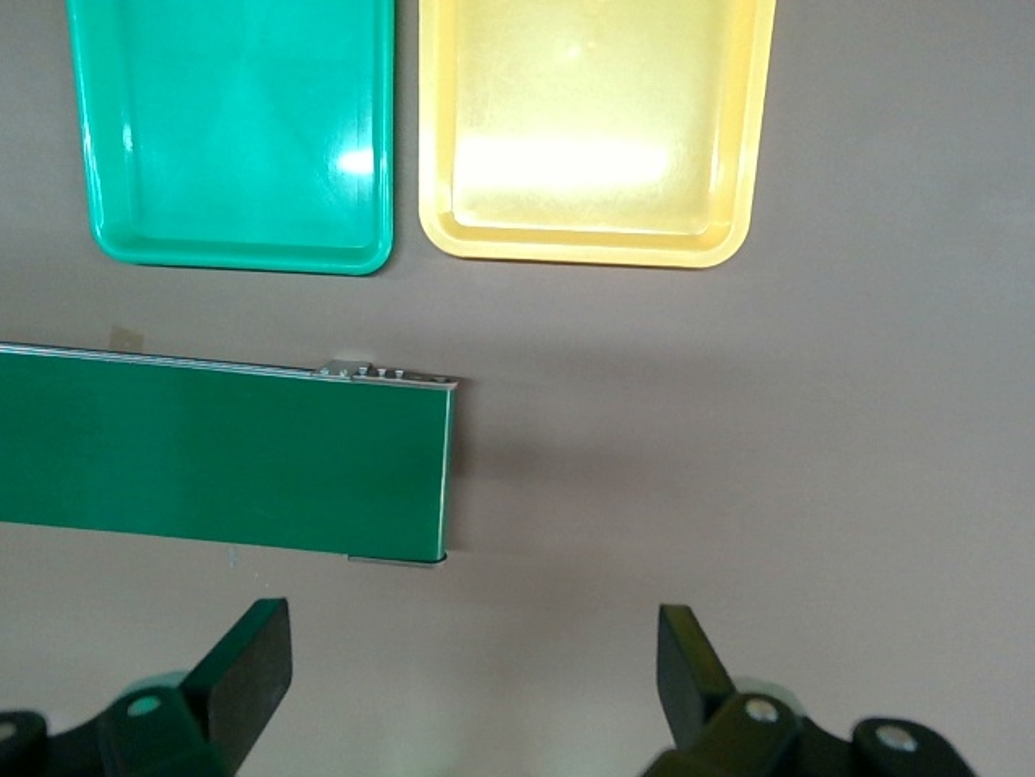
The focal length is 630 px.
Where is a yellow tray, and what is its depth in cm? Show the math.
Position in the image: (589, 130)
Opposite edges: (419, 134), (759, 134)
Span in pixels = 759 − 419 = 340 px
Real span ≈ 26.5 cm
Depth = focal length × real span / span in pixels = 630 × 26.5 / 340 = 49.1 cm
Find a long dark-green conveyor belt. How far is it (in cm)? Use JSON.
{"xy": [219, 462], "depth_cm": 50.8}
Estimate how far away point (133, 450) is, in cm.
50.9
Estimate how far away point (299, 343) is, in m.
0.56
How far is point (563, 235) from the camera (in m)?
0.52
